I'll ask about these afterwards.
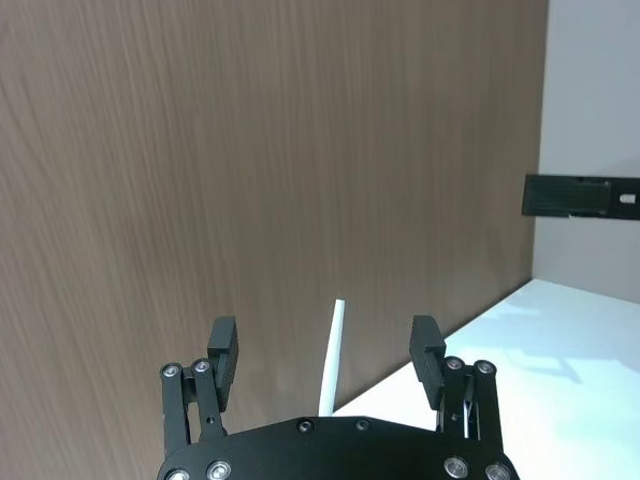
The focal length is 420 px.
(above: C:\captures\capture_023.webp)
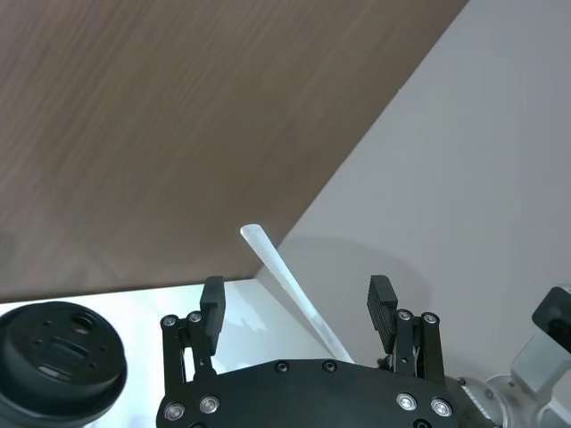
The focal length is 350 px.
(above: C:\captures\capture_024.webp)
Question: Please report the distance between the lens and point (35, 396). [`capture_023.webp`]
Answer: approximately 10.8 inches

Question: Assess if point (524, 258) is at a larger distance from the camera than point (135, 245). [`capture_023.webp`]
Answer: yes

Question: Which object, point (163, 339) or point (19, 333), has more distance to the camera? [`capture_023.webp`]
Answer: point (163, 339)

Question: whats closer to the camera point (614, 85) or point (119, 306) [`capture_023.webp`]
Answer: point (119, 306)

